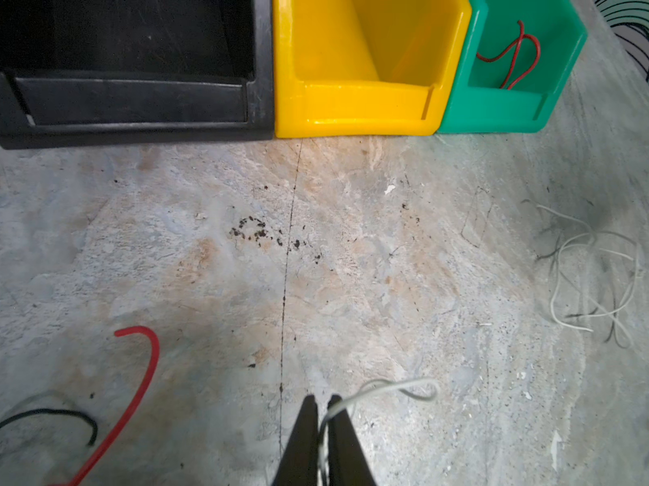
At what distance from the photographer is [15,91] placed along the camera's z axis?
0.358ft

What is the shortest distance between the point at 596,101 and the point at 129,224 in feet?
1.730

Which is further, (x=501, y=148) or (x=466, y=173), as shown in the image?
(x=501, y=148)

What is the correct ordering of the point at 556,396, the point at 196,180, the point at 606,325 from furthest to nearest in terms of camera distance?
the point at 606,325 > the point at 556,396 > the point at 196,180

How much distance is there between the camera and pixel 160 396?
127 mm

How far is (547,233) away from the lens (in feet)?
0.828

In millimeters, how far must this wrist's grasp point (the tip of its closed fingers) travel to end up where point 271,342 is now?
64

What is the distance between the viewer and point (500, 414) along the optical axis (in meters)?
0.182

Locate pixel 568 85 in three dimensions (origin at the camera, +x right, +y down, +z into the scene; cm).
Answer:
(30.4, -18.4, 34.9)

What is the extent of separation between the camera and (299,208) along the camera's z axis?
180 mm

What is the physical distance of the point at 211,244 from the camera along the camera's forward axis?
15.6 cm

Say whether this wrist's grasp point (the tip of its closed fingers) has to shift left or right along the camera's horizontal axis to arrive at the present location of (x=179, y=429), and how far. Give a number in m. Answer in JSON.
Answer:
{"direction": "left", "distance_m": 0.066}

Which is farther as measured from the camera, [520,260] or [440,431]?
[520,260]

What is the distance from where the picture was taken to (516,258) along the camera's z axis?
0.230 metres

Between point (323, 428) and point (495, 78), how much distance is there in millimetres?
311

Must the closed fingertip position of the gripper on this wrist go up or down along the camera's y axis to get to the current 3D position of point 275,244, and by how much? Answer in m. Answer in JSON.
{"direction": "up", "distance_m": 0.052}

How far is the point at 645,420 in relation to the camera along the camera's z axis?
0.222 metres

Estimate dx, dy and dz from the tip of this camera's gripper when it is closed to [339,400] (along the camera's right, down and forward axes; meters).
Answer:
(0.007, 0.001, 0.006)

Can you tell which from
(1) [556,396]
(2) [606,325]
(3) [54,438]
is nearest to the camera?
(3) [54,438]

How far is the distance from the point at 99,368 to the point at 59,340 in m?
0.021

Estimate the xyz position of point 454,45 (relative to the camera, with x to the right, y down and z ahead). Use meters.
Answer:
(0.080, -0.114, 0.173)

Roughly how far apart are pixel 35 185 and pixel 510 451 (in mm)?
312

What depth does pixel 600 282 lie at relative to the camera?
0.256 meters

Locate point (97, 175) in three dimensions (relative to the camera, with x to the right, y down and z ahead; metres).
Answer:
(-0.123, -0.034, 0.148)

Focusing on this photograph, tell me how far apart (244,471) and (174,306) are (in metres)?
0.083

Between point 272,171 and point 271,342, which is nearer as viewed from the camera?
point 271,342

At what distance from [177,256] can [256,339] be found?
0.060 metres
